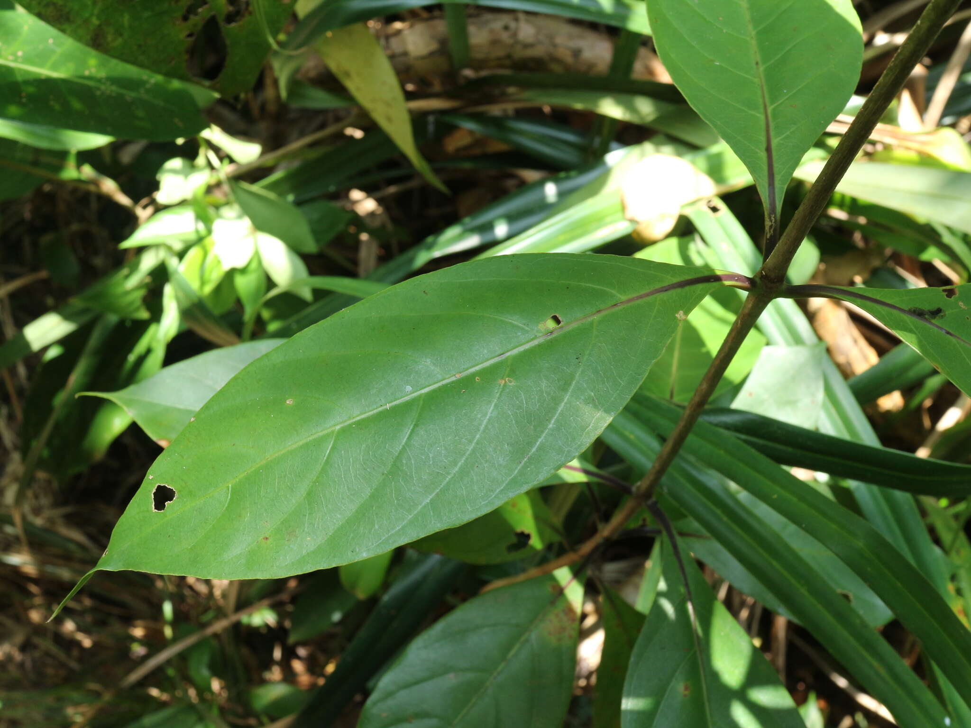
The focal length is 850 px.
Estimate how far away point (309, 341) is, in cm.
18.8
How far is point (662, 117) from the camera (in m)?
0.370
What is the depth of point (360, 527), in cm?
18.0
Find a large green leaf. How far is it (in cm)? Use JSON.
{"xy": [414, 395], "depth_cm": 18.7}
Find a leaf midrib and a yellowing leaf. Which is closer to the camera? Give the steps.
Leaf midrib: at (403, 401), depth ~ 18.7 cm
Yellowing leaf: at (373, 87), depth ~ 35.4 cm
Comparison: 18.7 < 35.4
Closer: leaf midrib
